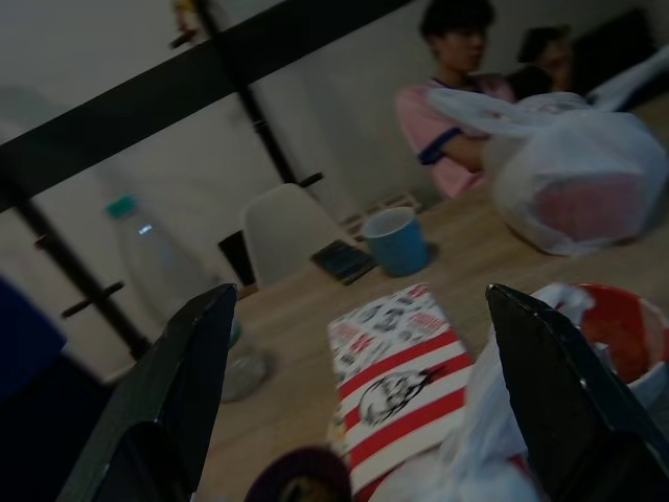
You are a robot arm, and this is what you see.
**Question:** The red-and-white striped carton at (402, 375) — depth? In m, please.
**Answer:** Around 0.370 m.

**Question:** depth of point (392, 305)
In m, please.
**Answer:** It's about 0.484 m away.

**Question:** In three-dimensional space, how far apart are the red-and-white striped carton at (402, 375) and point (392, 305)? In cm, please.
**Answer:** My estimate is 12.3 cm.

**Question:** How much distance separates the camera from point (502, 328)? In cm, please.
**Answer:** Maybe 10.3 cm.

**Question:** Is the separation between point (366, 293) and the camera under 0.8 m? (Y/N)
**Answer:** Y

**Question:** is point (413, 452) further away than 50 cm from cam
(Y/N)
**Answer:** N

